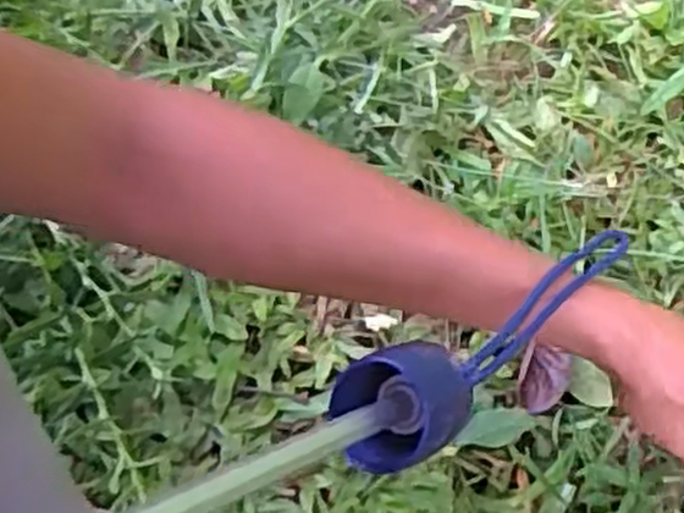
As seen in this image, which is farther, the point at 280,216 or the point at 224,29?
the point at 224,29

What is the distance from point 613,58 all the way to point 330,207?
1.226ft

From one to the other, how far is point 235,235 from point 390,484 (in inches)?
8.81

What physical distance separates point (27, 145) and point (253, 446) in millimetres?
284

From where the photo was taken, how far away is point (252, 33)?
0.679m

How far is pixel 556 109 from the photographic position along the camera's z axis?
24.98 inches

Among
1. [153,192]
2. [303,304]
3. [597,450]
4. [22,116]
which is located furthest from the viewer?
[303,304]

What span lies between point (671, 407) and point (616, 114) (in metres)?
0.293

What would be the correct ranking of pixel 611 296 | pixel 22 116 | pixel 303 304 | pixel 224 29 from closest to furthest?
pixel 22 116, pixel 611 296, pixel 303 304, pixel 224 29

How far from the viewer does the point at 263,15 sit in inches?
27.26

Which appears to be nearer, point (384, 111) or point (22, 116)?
point (22, 116)

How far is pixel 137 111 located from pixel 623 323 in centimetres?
22.3

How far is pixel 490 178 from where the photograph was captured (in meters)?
0.599

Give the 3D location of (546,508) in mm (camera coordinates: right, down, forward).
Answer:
(117, 143, 495)

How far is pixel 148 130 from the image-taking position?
34.6 cm

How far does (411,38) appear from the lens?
65.5 centimetres

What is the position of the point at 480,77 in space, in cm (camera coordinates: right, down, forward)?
(10.3, -13.5, 64.0)

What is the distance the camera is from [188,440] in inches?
22.38

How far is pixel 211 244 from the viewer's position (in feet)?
1.240

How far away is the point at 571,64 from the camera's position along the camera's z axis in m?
0.657

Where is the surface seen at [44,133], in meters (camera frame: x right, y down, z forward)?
(-0.098, -0.044, 0.326)

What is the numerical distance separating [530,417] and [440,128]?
209 millimetres

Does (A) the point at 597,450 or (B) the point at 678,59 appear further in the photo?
(B) the point at 678,59
